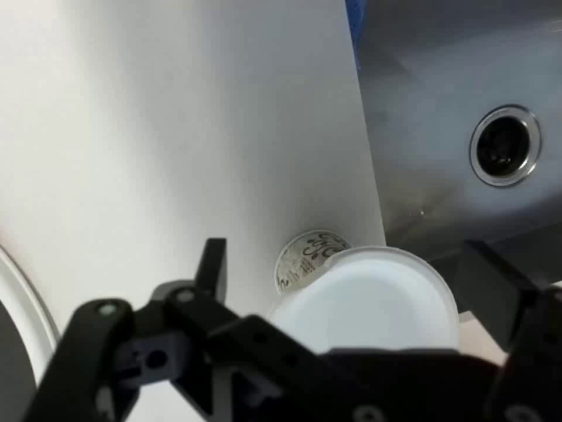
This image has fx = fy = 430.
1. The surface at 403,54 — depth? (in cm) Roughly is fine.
58
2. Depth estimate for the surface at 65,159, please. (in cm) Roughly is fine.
35
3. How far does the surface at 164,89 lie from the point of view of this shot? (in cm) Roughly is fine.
35
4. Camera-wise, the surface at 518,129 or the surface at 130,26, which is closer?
surface at 130,26
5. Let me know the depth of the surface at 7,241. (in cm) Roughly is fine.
35
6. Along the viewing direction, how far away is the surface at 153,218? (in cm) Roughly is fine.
38
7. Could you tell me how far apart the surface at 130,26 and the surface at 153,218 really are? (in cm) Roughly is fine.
16
